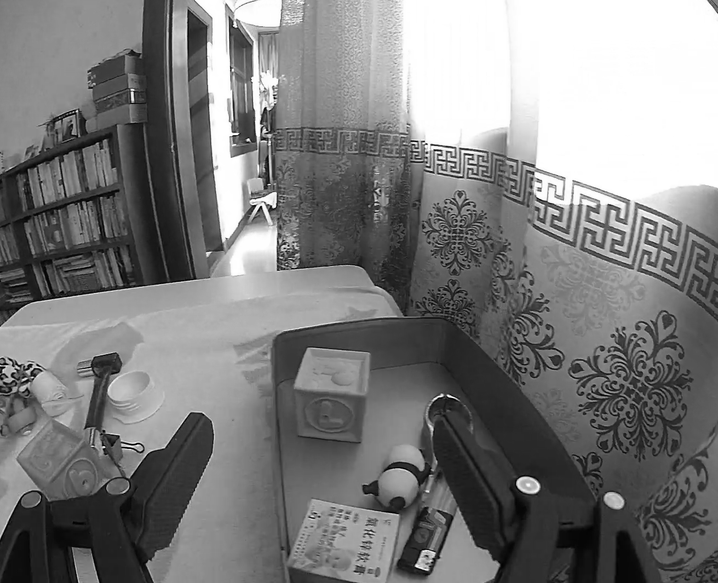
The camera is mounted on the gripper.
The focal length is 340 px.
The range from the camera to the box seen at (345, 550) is 127mm.
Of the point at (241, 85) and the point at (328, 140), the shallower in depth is the point at (328, 140).
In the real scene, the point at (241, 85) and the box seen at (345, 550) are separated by 4198mm, point to point.
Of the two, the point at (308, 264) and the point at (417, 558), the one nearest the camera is the point at (417, 558).
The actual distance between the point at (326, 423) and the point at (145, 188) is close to 1507mm.
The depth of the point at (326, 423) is 244mm.
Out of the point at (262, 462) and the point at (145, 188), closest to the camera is the point at (262, 462).
